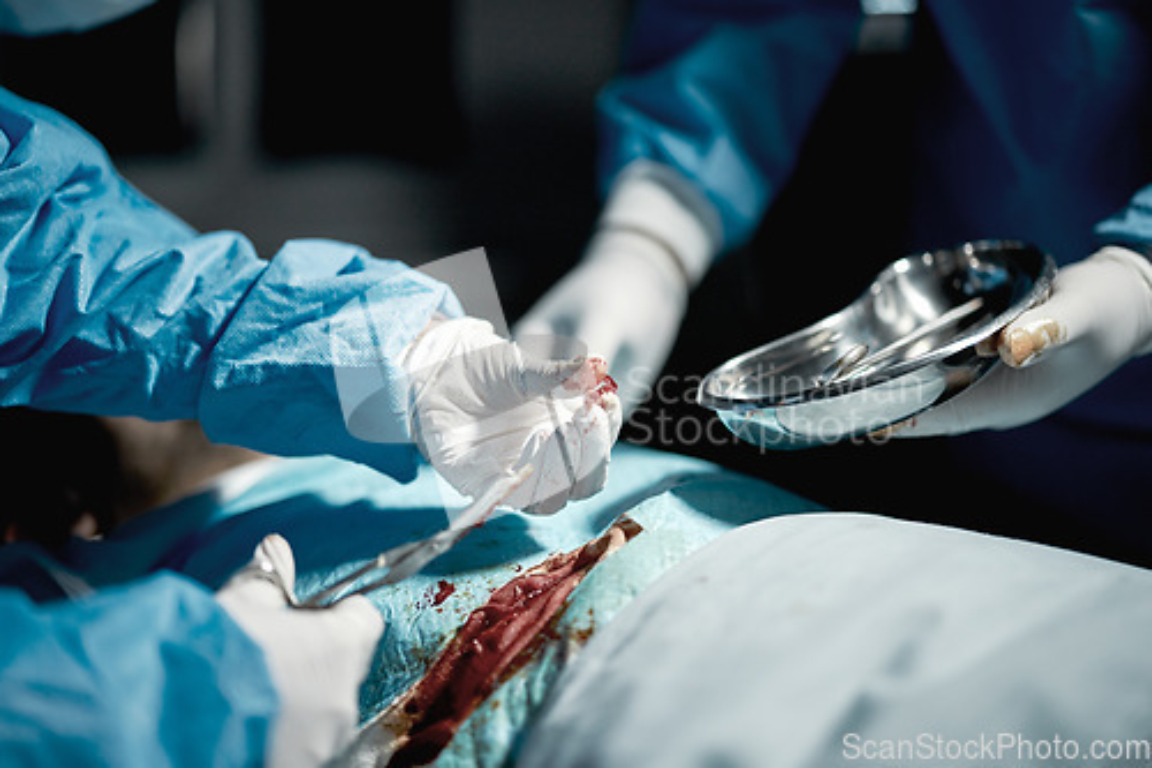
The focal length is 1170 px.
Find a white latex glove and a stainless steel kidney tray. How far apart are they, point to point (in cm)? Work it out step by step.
White latex glove: at (632, 277), depth ≈ 86.3 cm
Stainless steel kidney tray: at (883, 347), depth ≈ 72.5 cm
Gap across the image ≈ 15.9 cm
Depth gap = 86.3 - 72.5 = 13.8 cm
Straight-line distance = √(gap across the image² + depth gap²) = √(15.9² + 13.8²) = 21.1 cm
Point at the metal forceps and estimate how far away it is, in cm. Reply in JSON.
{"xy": [415, 550], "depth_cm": 55.3}
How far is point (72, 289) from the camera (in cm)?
63.1
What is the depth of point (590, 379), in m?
0.615
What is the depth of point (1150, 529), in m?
0.786
